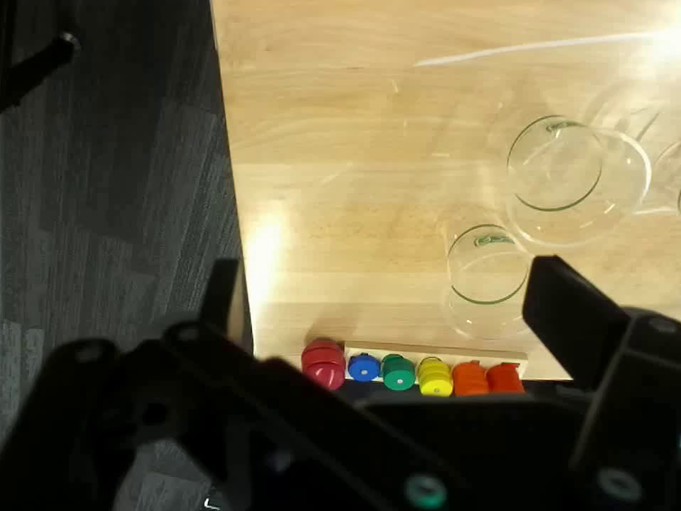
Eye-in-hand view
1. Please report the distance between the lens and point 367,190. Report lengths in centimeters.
50.4 cm
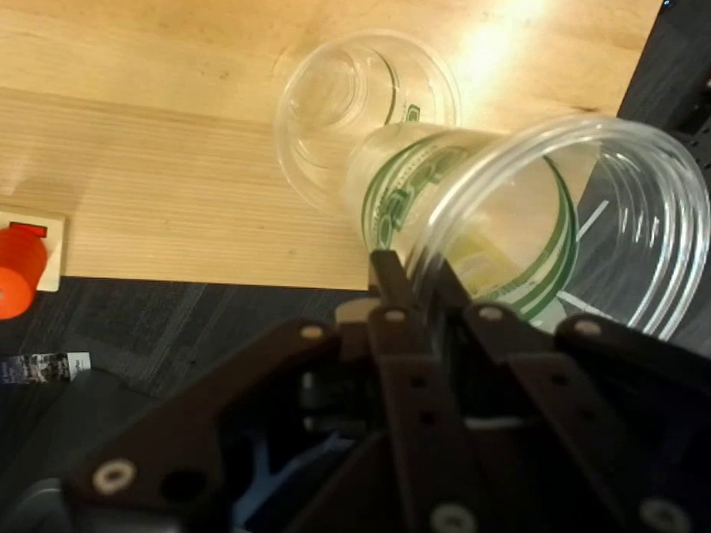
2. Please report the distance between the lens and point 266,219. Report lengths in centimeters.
41.1 cm
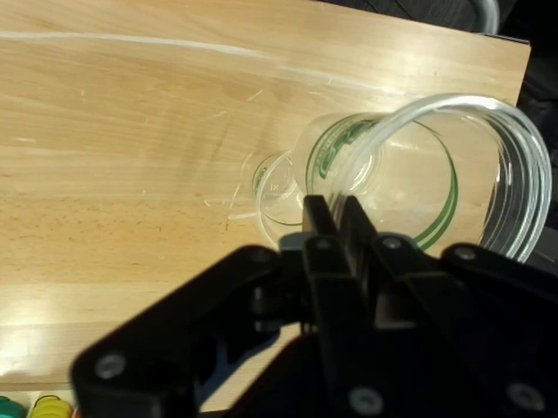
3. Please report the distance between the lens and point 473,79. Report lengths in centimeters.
48.9 cm
